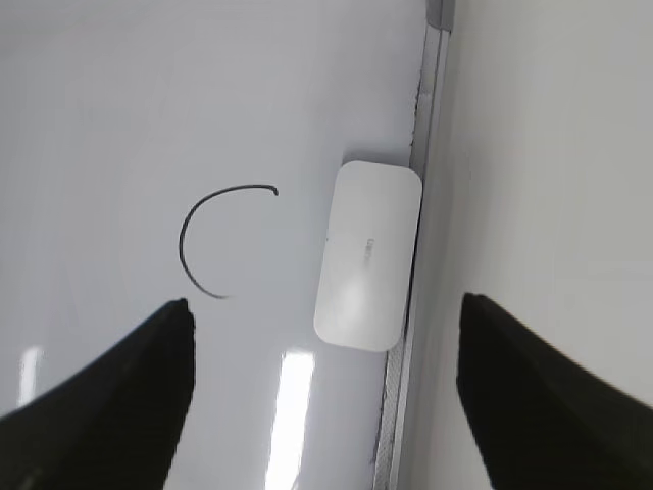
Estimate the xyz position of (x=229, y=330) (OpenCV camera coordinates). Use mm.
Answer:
(-76, 79, 382)

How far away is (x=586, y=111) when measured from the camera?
0.378m

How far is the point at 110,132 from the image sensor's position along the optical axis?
39.5 cm

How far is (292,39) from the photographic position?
0.390 metres

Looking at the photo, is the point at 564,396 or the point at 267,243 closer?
the point at 564,396

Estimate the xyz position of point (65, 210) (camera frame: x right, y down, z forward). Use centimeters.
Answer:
(-20.5, -1.2, 39.4)

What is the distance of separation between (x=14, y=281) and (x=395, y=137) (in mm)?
316

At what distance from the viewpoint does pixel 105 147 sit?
394 mm

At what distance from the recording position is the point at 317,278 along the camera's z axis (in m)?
0.382

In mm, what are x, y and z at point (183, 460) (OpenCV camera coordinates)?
(-109, 176, 379)

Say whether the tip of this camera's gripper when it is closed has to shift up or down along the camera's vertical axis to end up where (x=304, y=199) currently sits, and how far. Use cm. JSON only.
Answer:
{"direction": "up", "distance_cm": 4.6}

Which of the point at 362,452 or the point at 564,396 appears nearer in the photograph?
the point at 564,396

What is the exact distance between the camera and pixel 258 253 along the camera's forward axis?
0.383m

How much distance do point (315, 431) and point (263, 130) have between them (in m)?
0.231

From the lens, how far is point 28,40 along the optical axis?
0.402 m

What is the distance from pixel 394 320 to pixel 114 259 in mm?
219

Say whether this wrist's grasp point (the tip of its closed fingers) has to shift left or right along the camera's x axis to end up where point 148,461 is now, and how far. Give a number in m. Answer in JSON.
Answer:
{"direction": "left", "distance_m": 0.032}

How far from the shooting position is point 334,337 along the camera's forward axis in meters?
0.358

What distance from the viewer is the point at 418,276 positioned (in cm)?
38.0

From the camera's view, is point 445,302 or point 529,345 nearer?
point 529,345

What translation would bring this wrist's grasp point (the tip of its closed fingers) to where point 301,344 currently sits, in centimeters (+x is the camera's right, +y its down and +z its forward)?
(-1.9, 6.4, 25.7)

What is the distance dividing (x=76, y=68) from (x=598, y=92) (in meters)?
0.402

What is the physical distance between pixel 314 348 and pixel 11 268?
0.802 ft

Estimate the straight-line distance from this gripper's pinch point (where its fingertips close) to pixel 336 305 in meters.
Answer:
0.237

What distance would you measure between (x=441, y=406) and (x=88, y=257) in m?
0.292
